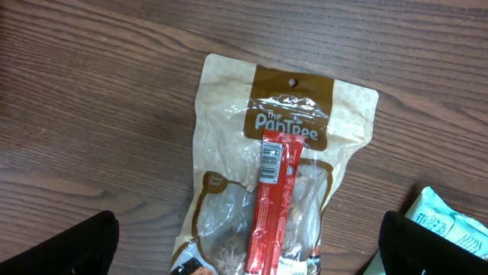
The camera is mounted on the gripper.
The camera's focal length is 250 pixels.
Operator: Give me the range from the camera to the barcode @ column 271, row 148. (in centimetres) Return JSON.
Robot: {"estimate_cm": 19.7}
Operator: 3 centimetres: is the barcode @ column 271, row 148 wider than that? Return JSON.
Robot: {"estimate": false}
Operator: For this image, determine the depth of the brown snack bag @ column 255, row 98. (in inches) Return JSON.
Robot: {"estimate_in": 8.0}
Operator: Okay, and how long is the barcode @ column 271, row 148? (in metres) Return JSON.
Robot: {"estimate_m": 0.033}
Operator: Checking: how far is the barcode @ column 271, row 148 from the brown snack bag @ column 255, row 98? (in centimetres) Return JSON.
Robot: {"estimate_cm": 4.3}
